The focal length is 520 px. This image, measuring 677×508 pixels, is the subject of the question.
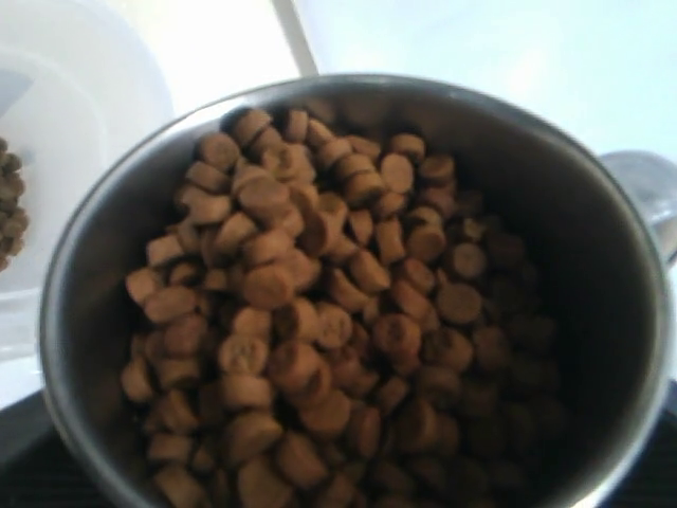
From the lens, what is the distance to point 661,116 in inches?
10.83

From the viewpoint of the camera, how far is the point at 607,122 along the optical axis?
29.3 cm

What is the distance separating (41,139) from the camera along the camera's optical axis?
215 mm

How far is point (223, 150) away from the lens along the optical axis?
0.086 metres

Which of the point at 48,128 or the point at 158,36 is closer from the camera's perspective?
the point at 48,128

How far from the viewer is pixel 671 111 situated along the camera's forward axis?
0.271 meters

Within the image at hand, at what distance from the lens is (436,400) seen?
2.85 inches

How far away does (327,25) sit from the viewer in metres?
0.373

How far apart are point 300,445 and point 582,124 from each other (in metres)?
0.293

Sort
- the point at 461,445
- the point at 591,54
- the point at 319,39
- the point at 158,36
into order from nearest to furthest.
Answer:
1. the point at 461,445
2. the point at 591,54
3. the point at 158,36
4. the point at 319,39

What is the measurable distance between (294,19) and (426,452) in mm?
378

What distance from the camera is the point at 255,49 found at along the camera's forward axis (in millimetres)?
376

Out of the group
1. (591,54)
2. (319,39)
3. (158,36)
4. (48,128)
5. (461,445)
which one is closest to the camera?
(461,445)

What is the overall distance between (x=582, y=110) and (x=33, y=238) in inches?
11.36

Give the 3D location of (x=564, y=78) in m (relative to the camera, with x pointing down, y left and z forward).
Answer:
(-0.087, -0.127, 0.296)

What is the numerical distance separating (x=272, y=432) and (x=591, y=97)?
0.291 metres

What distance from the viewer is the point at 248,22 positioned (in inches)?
14.68

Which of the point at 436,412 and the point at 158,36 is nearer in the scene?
the point at 436,412

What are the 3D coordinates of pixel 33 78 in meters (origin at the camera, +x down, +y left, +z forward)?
(-0.052, 0.102, 0.177)

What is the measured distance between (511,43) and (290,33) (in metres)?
0.170

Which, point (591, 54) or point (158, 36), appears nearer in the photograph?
point (591, 54)

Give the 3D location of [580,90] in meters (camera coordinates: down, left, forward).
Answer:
(-0.080, -0.135, 0.293)
